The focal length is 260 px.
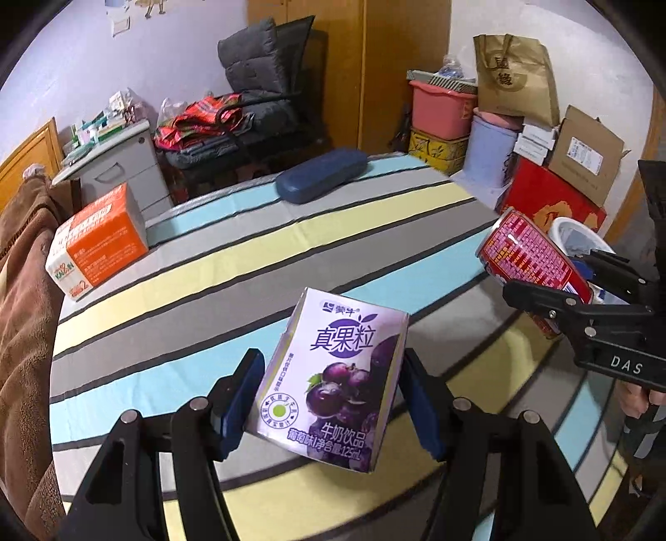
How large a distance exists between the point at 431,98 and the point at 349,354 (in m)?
0.949

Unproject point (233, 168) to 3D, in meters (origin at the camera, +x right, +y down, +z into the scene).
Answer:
(-0.282, -0.352, 0.664)

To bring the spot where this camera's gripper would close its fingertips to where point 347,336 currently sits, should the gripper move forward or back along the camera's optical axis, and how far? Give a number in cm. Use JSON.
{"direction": "back", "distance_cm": 3.0}

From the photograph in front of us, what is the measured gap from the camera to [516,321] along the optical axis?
0.181m

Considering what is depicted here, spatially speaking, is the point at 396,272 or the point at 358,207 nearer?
the point at 396,272

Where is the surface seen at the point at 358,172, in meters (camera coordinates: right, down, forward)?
(0.040, -0.156, 0.323)

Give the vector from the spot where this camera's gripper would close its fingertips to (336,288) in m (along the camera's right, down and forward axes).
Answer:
(0.006, -0.034, 0.075)

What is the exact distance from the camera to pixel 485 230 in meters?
0.261

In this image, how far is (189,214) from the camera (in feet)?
0.914

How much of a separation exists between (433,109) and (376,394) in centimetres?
96.0

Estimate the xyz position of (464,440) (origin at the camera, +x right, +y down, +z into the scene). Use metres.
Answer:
(0.037, 0.042, 0.054)

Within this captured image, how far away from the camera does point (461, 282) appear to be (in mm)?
210

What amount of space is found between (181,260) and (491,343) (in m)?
0.293

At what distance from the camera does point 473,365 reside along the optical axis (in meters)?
0.160

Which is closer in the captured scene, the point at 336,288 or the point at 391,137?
the point at 336,288

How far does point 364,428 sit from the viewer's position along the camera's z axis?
0.078 m

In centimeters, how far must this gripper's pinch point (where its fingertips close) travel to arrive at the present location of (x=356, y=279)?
9.4

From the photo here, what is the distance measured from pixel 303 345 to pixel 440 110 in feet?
3.100

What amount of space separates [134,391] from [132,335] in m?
0.053

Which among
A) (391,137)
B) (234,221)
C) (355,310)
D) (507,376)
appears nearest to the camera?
(355,310)

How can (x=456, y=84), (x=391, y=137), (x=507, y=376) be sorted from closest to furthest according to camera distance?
(x=507, y=376), (x=456, y=84), (x=391, y=137)

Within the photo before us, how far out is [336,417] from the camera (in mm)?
81

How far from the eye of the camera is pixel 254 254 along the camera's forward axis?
0.759 ft

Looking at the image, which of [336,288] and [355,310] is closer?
[355,310]

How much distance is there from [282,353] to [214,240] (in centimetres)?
19.5

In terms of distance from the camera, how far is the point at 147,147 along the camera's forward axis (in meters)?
0.582

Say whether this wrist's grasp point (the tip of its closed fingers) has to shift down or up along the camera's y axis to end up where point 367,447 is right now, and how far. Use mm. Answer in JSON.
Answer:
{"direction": "down", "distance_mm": 19}
